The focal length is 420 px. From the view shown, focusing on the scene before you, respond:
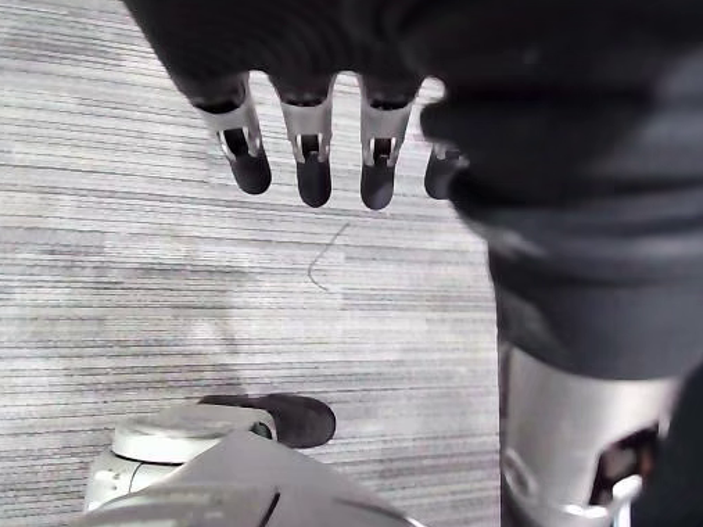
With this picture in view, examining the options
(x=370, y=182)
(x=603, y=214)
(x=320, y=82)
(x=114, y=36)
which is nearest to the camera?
(x=603, y=214)

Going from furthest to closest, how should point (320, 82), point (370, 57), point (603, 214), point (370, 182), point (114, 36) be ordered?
point (114, 36) > point (370, 182) > point (320, 82) > point (370, 57) > point (603, 214)

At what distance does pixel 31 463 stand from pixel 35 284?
21.2cm

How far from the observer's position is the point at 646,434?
78mm

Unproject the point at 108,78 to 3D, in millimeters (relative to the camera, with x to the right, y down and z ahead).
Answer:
(-321, -243, 588)

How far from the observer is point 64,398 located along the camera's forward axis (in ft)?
1.661

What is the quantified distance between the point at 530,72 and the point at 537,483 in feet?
0.276

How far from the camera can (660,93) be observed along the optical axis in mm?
51

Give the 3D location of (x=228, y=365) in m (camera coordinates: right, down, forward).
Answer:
(-0.165, 0.137, 0.557)

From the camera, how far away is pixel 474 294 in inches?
26.08

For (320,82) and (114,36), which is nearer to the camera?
(320,82)

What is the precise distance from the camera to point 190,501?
158mm

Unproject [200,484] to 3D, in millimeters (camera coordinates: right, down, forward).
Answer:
(-66, 97, 179)

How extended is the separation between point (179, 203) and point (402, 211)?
1.050 feet

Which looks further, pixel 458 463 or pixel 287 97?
pixel 458 463

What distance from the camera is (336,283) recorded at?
2.008 ft

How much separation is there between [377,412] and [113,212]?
446mm

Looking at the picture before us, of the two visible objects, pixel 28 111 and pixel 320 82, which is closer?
pixel 320 82

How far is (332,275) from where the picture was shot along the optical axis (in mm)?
612

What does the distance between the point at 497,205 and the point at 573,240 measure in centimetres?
1.3

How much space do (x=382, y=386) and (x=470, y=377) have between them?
0.474 feet

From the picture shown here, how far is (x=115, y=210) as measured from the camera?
1.831 ft

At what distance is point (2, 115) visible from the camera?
1.789 ft
